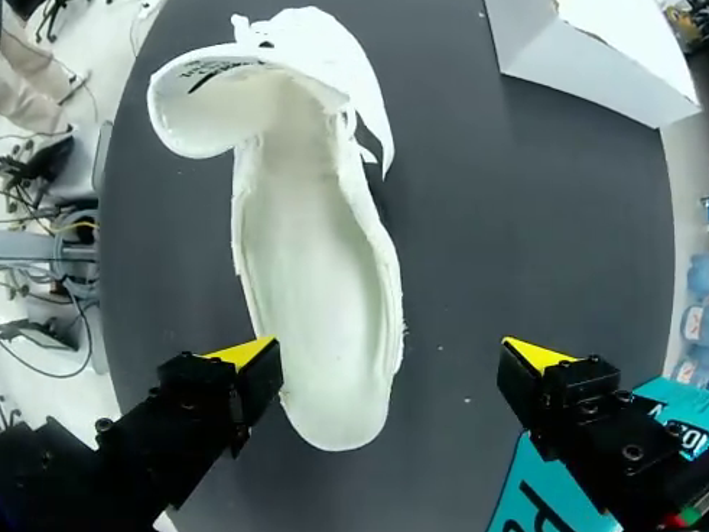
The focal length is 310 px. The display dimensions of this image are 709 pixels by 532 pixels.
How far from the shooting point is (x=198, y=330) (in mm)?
228

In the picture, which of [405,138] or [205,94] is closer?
[205,94]

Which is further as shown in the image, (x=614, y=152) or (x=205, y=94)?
(x=614, y=152)

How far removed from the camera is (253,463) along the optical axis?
235 mm

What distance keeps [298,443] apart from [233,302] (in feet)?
0.438

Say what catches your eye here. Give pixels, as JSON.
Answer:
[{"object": "white lace-up sneaker", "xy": [319, 256]}]

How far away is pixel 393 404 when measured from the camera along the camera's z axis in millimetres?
237

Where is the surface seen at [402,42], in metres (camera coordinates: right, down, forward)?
(0.038, -0.205, 0.225)

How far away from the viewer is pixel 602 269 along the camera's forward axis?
243 millimetres

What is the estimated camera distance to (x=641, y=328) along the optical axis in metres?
0.250

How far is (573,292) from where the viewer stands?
24.2 cm

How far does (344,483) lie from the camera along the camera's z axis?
240 mm

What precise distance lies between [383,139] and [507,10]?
193 millimetres

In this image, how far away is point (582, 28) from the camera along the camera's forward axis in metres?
0.133

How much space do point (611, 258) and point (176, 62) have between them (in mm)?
377

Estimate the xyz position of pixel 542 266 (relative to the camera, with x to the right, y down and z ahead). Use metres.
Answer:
(0.168, 0.004, 0.239)

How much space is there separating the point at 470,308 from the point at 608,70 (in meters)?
0.268
